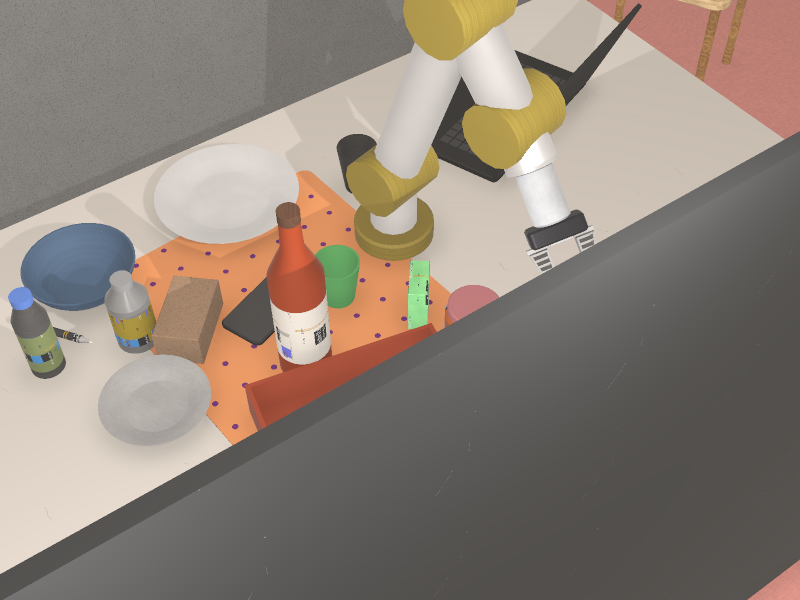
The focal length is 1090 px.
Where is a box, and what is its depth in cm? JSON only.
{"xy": [188, 318], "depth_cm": 155.5}
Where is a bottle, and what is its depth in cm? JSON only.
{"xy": [297, 295], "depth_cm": 140.8}
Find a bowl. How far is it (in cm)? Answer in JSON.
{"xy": [76, 265], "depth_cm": 169.3}
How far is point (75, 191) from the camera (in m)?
1.922
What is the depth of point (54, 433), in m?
1.497
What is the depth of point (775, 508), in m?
1.955
